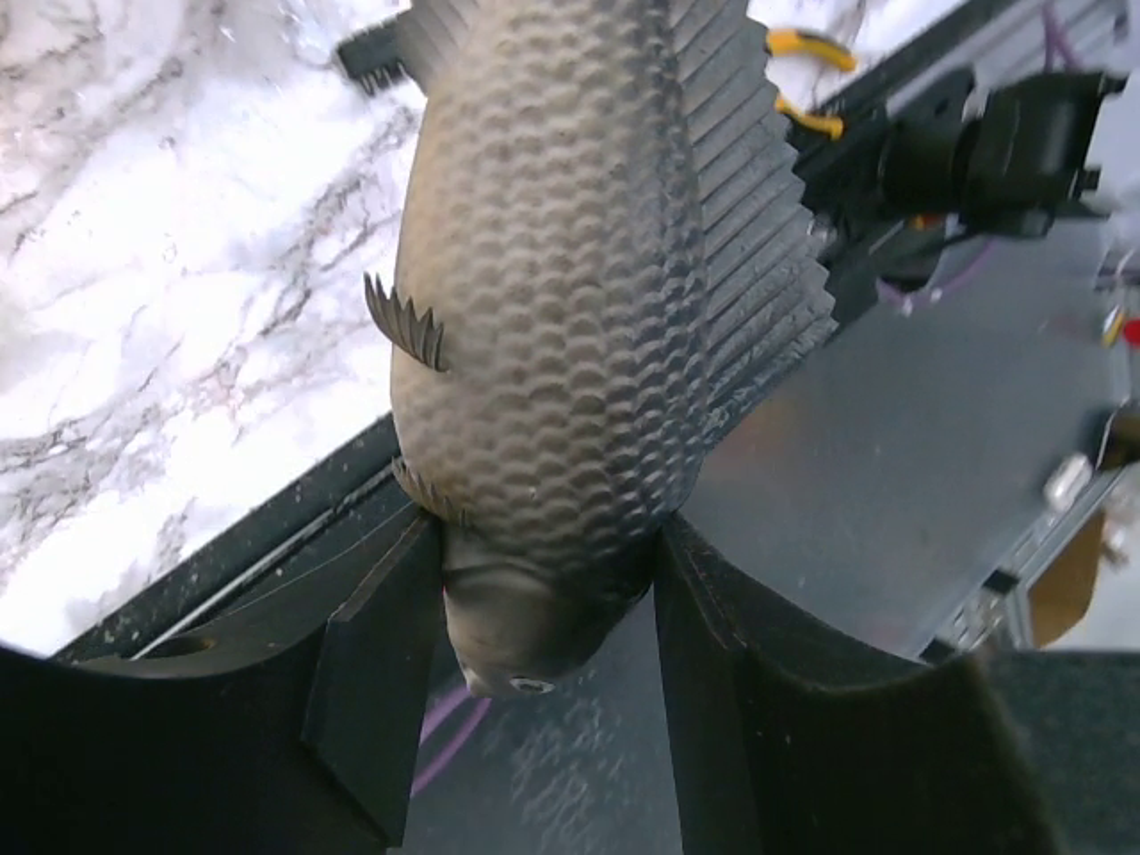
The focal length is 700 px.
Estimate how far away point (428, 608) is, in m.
0.126
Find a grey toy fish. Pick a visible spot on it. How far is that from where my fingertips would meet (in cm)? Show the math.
Where the fingertips would meet: pixel (544, 524), depth: about 14.9 cm
Grey toy fish: pixel (608, 289), depth: about 11.1 cm
Forward = object depth - fingertip depth = 11.1 - 14.9 = -3.8 cm
Right of the fingertips: about 1.2 cm
Down from the fingertips: about -4.2 cm
Distance = sqrt(forward^2 + right^2 + down^2) = sqrt((-3.8)^2 + 1.2^2 + (-4.2)^2) = 5.8 cm
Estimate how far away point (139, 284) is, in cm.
29.0
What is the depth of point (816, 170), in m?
0.457
